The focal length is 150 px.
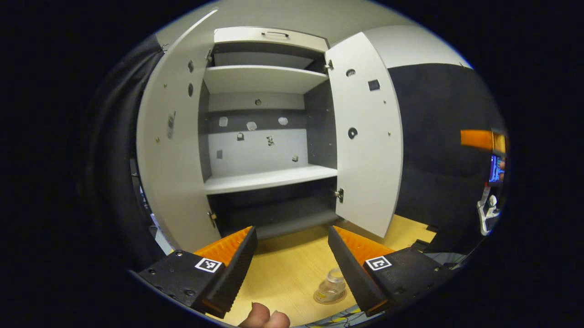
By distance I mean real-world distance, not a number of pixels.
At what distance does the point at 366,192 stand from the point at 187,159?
18.92 inches

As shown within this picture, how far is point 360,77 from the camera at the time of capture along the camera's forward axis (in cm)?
32.5

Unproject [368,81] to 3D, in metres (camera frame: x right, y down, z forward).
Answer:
(0.220, -0.273, 0.305)

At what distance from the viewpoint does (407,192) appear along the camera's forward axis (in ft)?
2.88

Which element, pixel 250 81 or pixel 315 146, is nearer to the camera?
pixel 250 81

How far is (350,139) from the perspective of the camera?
1.429 ft

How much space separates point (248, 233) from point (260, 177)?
0.40m

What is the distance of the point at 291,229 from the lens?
1.537 feet

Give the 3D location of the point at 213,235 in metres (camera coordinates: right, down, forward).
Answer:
(-0.215, 0.219, 0.319)

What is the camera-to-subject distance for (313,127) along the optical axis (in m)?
0.67

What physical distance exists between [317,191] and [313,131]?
32.9 centimetres

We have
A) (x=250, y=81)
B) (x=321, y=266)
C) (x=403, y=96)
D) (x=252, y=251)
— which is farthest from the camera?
(x=403, y=96)

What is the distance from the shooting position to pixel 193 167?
0.29 metres

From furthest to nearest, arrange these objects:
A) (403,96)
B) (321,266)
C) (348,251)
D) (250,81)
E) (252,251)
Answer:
(403,96), (250,81), (321,266), (252,251), (348,251)

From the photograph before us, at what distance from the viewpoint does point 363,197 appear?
1.331 ft

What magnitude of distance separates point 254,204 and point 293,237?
257mm

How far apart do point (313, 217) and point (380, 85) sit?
0.56 meters

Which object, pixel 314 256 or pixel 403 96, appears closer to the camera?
pixel 314 256

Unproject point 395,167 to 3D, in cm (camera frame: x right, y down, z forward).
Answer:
(25.5, 0.6, 29.0)

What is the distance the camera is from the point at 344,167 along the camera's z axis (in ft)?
1.57

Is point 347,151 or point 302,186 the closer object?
point 347,151

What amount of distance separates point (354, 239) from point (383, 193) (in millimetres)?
291

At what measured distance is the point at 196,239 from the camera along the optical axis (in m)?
0.21
